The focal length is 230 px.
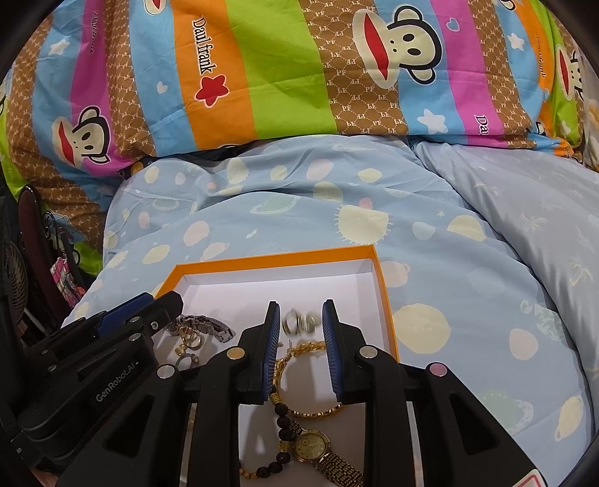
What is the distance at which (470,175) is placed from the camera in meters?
0.26

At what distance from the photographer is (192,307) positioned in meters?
0.21

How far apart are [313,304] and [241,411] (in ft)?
0.34

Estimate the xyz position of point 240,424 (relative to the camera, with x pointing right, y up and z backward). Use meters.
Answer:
(-0.040, -0.112, -0.117)

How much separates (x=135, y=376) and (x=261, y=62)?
483 mm

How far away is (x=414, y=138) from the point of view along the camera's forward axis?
15.74 inches

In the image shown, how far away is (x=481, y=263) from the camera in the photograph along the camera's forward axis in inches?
6.87

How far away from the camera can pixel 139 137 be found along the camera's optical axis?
1.311 feet

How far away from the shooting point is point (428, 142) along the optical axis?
1.298 ft

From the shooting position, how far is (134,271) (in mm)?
293

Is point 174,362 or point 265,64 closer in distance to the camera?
point 174,362

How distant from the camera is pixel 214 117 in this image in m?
0.37

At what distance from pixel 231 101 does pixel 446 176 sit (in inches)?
15.86

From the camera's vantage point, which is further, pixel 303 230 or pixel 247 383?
pixel 303 230

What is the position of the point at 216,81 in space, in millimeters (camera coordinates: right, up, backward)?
(-163, 330, -340)

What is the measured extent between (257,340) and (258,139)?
16.77 inches

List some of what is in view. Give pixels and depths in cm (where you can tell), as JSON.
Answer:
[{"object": "dark bead bracelet", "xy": [283, 423]}, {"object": "gold bangle", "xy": [311, 412]}, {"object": "gold watch", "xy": [315, 448], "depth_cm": 9.5}]

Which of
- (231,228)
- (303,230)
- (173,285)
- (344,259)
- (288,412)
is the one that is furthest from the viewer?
(231,228)
